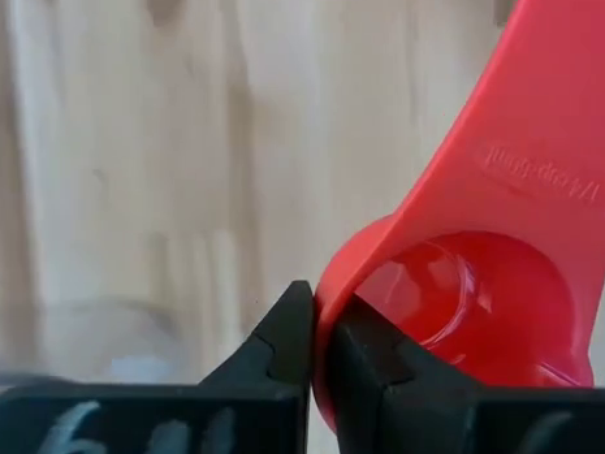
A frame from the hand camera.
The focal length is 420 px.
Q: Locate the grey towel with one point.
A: Not in frame
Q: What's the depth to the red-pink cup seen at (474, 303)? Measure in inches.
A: Around 4.4 inches
